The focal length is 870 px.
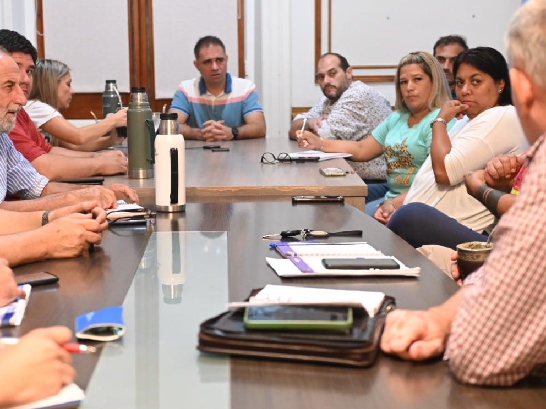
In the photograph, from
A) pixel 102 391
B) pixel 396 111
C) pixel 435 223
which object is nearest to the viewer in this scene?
pixel 102 391

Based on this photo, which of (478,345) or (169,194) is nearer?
(478,345)

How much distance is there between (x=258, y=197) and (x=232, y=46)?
399cm

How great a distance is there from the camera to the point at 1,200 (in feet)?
10.2

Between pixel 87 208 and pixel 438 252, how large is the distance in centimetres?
106

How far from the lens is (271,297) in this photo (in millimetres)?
1475

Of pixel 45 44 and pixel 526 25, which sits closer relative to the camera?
pixel 526 25

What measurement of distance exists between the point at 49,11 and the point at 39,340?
19.5ft

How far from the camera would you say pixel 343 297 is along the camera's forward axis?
57.4 inches

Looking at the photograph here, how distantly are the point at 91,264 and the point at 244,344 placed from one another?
0.76 meters

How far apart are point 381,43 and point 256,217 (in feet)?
14.2

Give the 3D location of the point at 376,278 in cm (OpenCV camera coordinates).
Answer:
(20, 15, 173)

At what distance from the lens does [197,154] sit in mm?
4243

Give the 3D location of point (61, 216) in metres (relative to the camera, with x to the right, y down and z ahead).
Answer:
(-0.56, 0.03, 2.26)

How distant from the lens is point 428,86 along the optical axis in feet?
13.9

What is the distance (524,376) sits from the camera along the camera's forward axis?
1.19 meters

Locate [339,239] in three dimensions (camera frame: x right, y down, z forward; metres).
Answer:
(0.16, 0.09, 2.13)

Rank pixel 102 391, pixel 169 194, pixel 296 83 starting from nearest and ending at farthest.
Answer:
1. pixel 102 391
2. pixel 169 194
3. pixel 296 83

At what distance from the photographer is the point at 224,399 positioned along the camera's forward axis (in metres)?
1.10

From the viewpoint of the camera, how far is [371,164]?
4.92m

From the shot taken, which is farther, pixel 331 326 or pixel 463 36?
pixel 463 36

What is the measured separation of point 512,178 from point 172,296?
1992 millimetres

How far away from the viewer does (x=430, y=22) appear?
6.56m
